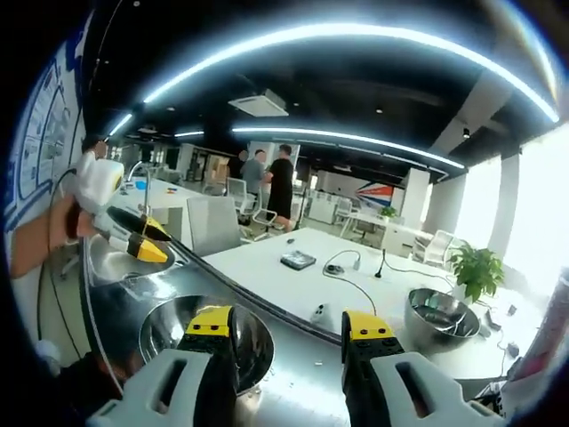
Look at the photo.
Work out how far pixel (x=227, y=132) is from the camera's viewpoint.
4.86 meters.
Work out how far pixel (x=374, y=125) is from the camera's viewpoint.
3.45 meters.
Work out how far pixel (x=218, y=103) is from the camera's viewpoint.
3.49 meters.
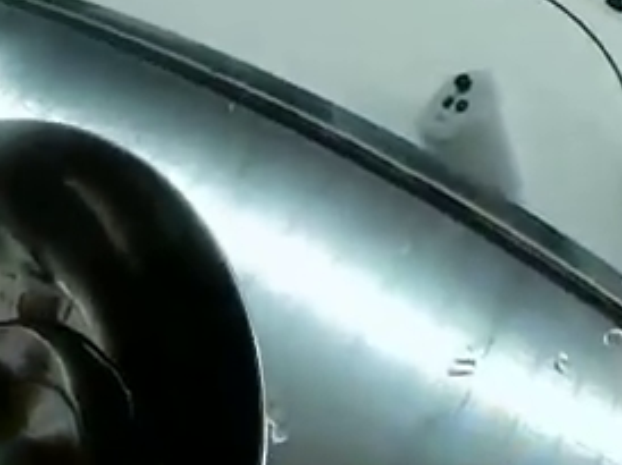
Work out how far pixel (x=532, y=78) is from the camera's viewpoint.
0.43 meters.
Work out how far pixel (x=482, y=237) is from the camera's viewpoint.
0.26 meters.
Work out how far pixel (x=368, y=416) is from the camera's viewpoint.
0.20 meters.
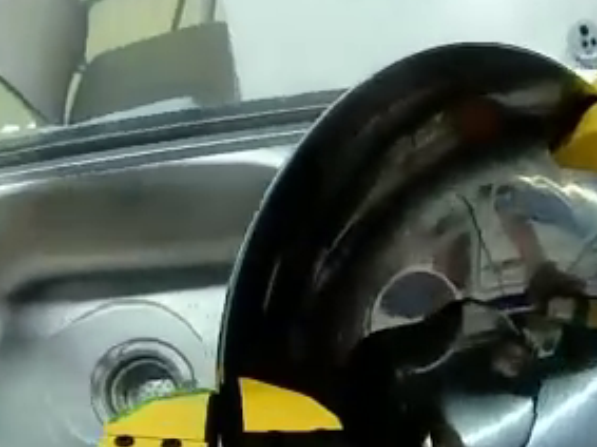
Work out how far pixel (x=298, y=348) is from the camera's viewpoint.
0.14 meters.
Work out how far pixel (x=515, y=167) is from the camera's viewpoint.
0.16 meters.
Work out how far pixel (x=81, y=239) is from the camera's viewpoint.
0.42 meters.
